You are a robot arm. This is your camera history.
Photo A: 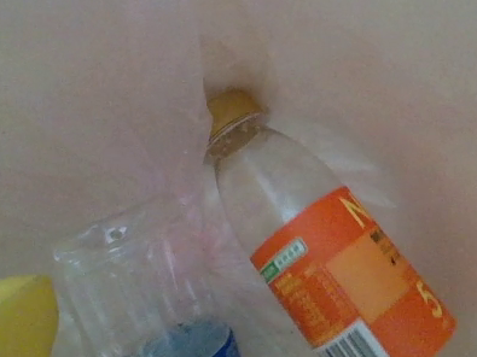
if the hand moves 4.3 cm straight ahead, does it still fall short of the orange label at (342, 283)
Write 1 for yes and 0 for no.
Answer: 1
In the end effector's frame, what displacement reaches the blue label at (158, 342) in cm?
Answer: 5.5 cm left, 12.7 cm down and 9.2 cm forward to get there.
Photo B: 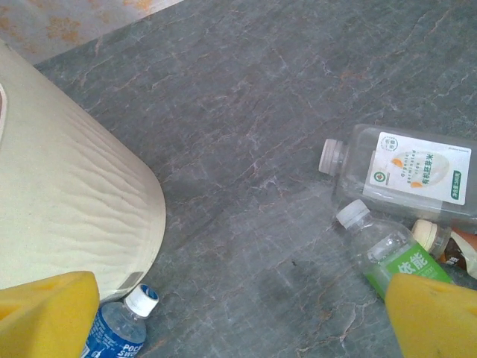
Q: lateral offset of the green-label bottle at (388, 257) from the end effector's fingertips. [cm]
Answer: Best guess: 13.6 cm right.
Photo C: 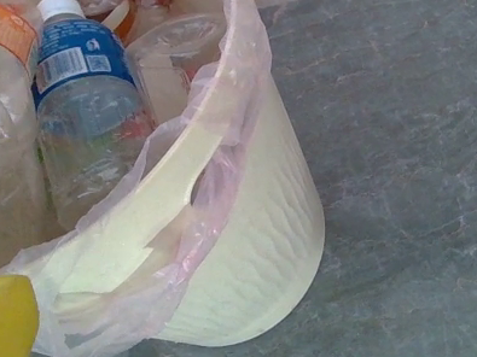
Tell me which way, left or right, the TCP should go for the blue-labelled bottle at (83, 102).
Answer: Confirmed: left.
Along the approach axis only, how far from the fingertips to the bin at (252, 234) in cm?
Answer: I'd say 16.9 cm.
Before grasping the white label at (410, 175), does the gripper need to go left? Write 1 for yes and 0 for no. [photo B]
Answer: 0
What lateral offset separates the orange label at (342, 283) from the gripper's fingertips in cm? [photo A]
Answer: Should be 3.2 cm right.
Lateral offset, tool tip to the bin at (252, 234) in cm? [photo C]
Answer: That's 1.1 cm left.
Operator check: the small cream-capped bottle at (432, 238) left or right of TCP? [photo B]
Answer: Right!
